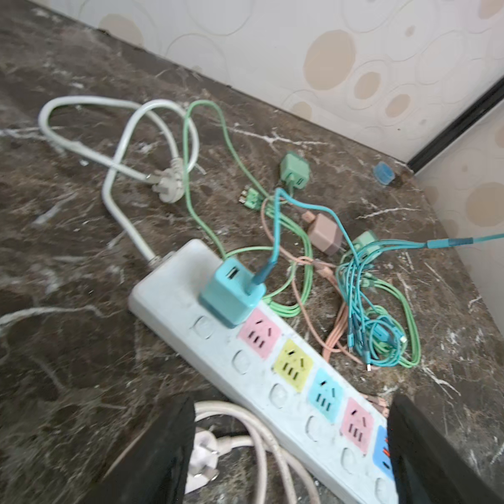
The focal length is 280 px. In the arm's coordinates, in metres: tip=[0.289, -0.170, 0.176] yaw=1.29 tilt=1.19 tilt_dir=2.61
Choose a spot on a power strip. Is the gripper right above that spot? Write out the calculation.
Power strip: at (169, 300)
Spot straight below the gripper: (164, 454)
Offset right in the image ~ -0.027 m
Offset up in the image ~ 0.093 m
Image right, in the arm's axes = (cos(yaw), sin(yaw)) = (cos(1.29), sin(1.29)) = (0.277, 0.961)
Image up, in the arm's axes = (-sin(yaw), cos(yaw)) = (-0.961, 0.277)
Move = offset right * image right + offset up * image up = -0.027 * (0.277, 0.961) + 0.093 * (-0.961, 0.277) = (-0.097, 0.000) m
Goal = tip + move = (0.289, -0.170) + (-0.097, 0.000) = (0.192, -0.170) m
Length of the move = sqrt((-0.097)**2 + 0.000**2) = 0.097 m
Lined up (within 0.02 m)? 0.097 >= 0.02, so no
